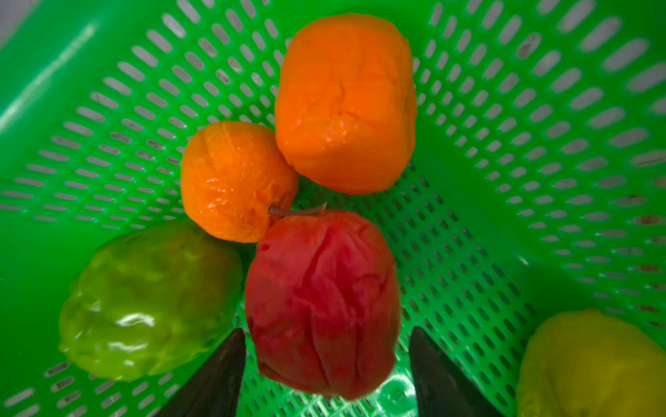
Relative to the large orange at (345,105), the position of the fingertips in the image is lower.
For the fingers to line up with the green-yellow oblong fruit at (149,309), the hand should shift 7cm left.
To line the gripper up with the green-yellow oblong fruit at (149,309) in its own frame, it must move 1cm up.
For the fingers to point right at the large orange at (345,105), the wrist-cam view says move up.
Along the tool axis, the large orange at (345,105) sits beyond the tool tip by 2cm.
